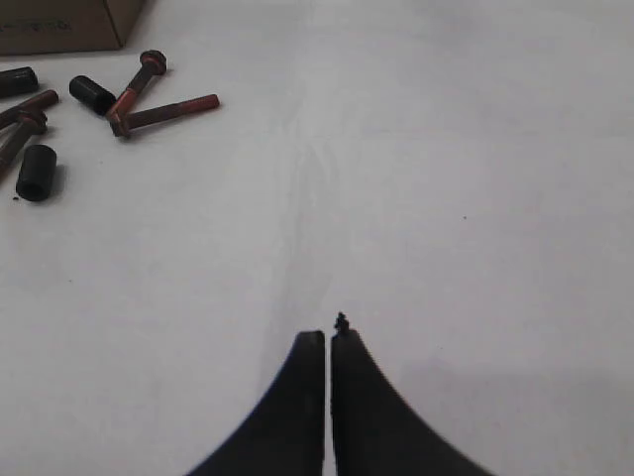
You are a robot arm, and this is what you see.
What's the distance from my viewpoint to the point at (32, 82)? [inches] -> It's 14.9in away.
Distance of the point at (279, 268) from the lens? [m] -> About 0.262m.
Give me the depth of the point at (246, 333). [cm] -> Estimated at 23.7cm.
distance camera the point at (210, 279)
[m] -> Looks like 0.259m.
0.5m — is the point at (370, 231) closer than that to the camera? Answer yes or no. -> yes
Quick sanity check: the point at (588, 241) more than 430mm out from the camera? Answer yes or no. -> no
